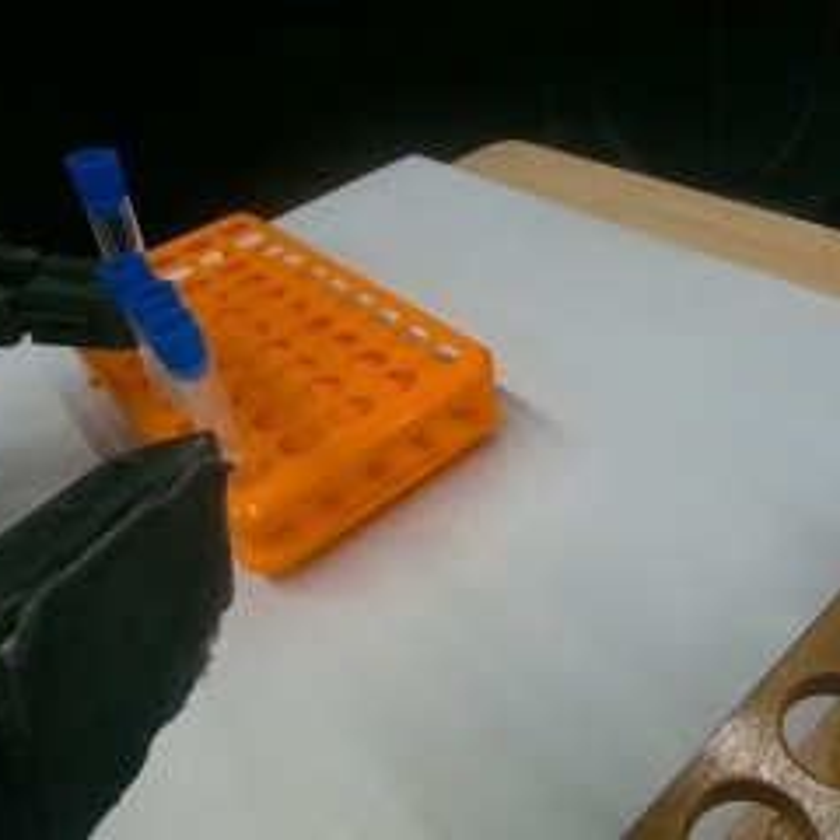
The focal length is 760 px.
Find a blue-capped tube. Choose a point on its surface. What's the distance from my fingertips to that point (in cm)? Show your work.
Where the fingertips would meet: pixel (580, 463), depth ≈ 11.2 cm
Blue-capped tube: pixel (96, 173), depth ≈ 25.3 cm
Forward = object depth - fingertip depth = 25.3 - 11.2 = 14.1 cm
Right of the fingertips ≈ -15.0 cm
Down from the fingertips ≈ -8.9 cm
Straight-line distance = sqrt(forward^2 + right^2 + down^2) = sqrt(14.1^2 + (-15.0)^2 + (-8.9)^2) = 22.4 cm
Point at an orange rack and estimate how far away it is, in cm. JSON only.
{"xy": [358, 383], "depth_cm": 31.2}
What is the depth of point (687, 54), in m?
1.434
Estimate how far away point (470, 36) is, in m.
1.409
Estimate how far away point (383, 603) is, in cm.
28.5
